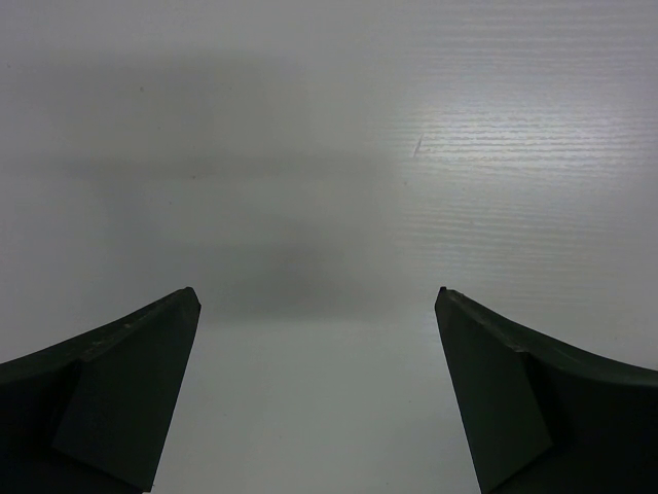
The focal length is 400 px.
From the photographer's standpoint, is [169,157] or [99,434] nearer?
[99,434]

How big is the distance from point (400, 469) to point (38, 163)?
0.298m

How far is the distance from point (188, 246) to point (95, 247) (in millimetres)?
57

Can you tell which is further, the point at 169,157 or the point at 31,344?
the point at 31,344

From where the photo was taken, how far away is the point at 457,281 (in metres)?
0.238

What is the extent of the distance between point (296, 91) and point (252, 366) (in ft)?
0.553

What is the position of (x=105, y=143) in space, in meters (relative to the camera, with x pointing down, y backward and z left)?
(-0.057, -0.221, 0.126)

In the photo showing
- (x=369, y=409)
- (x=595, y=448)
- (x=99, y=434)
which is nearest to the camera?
(x=595, y=448)

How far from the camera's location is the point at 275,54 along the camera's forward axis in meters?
0.206

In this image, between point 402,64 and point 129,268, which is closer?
point 402,64

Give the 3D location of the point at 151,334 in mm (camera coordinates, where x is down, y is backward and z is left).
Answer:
(24, -111, 50)

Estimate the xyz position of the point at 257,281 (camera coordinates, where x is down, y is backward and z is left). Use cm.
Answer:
(2.0, -24.1, 4.5)

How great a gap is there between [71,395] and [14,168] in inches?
8.33

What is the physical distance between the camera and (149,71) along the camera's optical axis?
210 millimetres

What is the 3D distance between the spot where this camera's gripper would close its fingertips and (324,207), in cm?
8.8

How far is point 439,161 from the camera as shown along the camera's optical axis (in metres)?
0.218

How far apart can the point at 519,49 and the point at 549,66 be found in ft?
0.058

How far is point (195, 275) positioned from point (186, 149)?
0.073 m

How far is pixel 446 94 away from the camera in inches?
8.22

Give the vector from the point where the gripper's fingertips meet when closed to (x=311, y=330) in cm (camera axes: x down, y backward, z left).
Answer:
(3.3, -10.0, 0.7)

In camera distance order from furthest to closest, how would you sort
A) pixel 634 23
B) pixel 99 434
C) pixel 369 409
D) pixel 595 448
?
pixel 369 409 → pixel 634 23 → pixel 99 434 → pixel 595 448

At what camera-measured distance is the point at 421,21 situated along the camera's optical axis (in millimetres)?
199

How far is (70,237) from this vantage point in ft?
0.778

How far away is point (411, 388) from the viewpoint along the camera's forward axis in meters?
0.259

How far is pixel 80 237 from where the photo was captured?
0.777 ft

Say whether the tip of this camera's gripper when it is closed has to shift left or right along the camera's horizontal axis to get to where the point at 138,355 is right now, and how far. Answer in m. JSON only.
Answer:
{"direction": "left", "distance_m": 0.043}

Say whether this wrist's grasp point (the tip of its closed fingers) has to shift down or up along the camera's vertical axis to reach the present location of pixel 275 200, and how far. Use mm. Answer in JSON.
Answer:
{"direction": "up", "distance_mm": 45}
